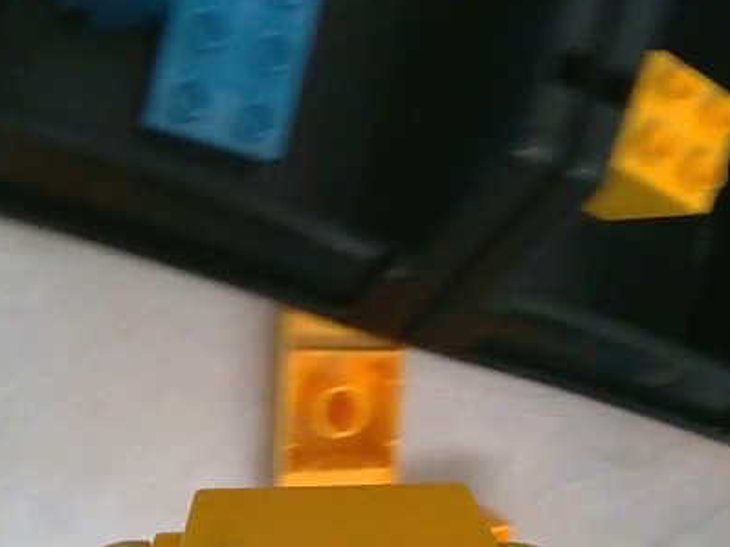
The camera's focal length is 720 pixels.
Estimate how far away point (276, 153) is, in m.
0.17
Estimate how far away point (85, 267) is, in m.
0.18
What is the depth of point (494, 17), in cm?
15.7
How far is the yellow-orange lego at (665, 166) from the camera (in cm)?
18.0
